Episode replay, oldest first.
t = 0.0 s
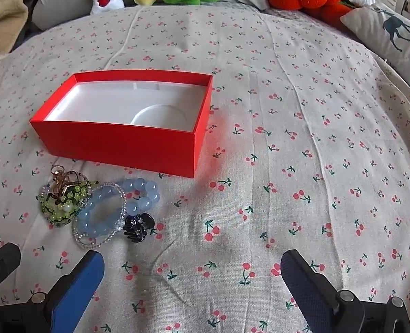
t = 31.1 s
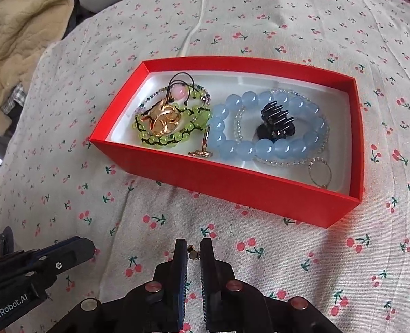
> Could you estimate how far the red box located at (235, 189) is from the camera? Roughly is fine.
126 mm
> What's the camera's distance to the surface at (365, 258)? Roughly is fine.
100 mm
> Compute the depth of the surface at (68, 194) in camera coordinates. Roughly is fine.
196 mm
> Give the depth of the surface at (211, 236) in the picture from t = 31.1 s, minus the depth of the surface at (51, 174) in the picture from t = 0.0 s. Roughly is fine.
-45 mm
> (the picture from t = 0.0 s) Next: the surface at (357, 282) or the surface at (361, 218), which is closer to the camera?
The surface at (357, 282)
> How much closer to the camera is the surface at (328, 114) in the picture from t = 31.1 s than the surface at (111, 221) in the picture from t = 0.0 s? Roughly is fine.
46 mm
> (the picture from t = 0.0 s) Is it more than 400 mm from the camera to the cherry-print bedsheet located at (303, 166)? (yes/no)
No
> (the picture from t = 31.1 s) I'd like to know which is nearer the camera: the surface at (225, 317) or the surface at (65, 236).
The surface at (225, 317)
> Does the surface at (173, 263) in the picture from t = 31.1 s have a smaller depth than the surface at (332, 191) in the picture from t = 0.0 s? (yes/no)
Yes
